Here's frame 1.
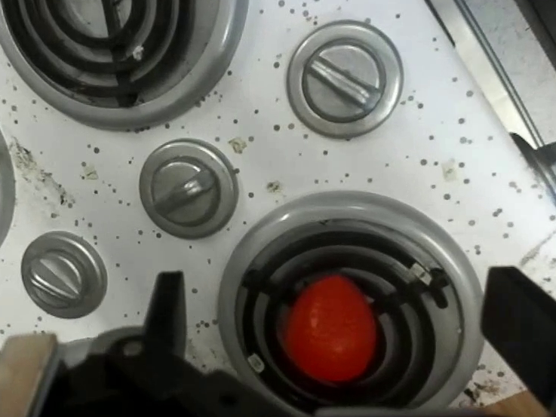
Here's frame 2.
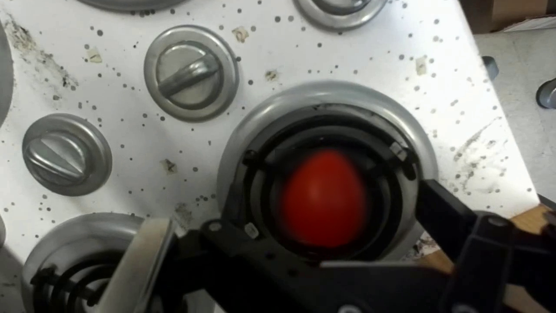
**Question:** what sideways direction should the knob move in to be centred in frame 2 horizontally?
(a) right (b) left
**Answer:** a

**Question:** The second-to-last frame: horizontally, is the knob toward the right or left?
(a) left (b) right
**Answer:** a

